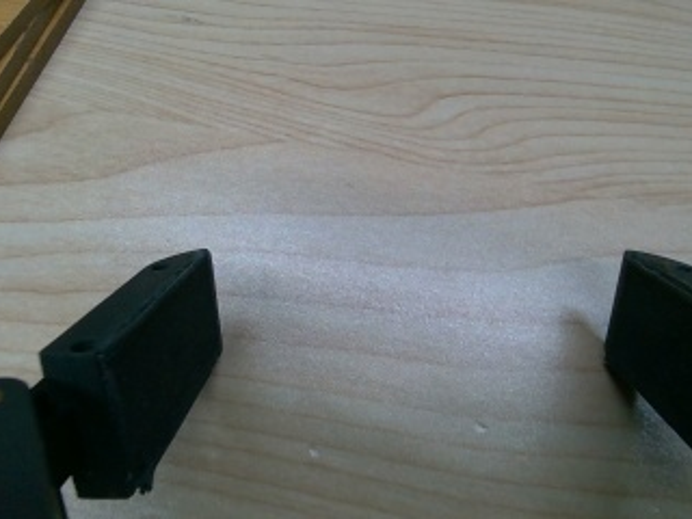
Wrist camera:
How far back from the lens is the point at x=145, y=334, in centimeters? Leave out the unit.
6.7

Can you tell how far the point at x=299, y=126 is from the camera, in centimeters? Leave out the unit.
12.9

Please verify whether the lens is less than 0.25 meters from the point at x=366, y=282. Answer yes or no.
Yes

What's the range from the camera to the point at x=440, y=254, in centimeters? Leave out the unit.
11.0

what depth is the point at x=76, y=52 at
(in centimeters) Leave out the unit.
14.6

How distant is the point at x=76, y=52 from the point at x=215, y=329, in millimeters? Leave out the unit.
110

